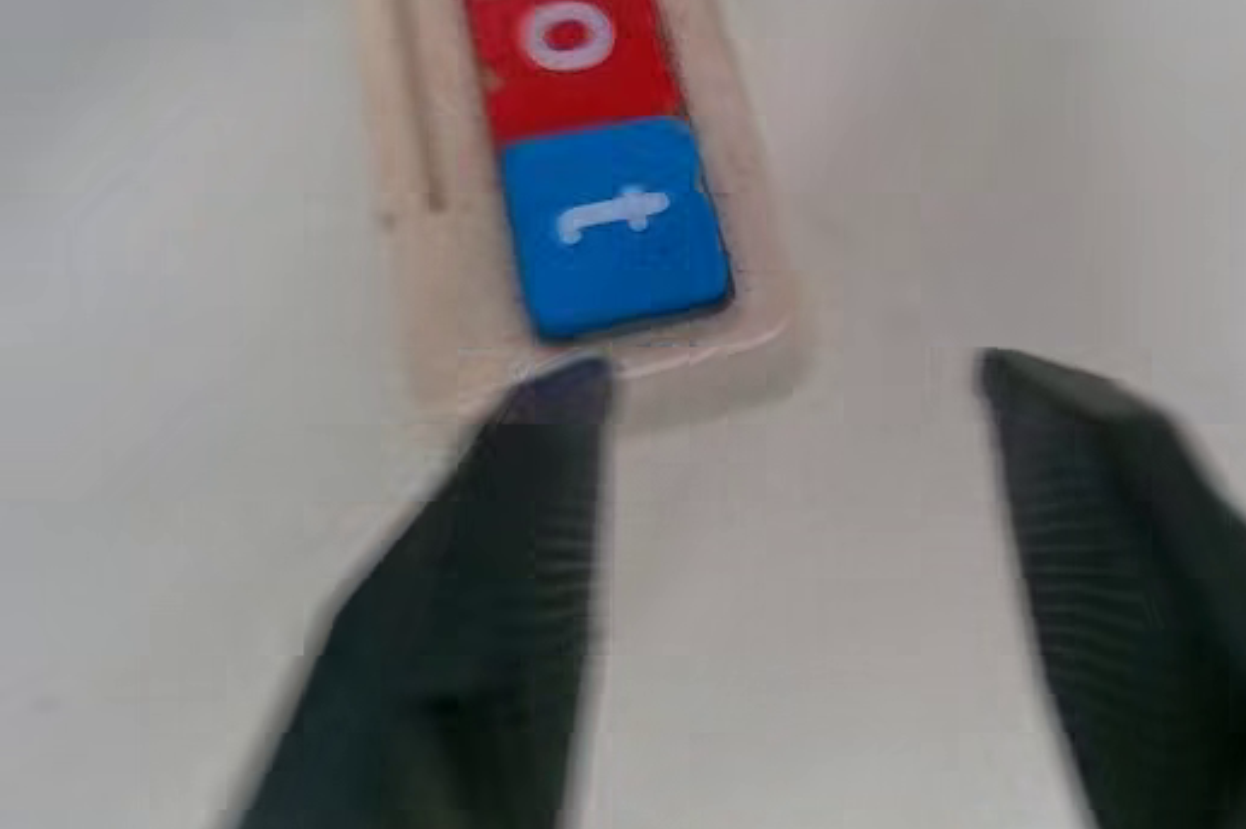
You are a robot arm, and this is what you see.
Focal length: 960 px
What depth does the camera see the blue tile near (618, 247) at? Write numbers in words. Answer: One hundred thirty-five millimetres.
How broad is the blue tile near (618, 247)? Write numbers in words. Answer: Twenty-eight millimetres.
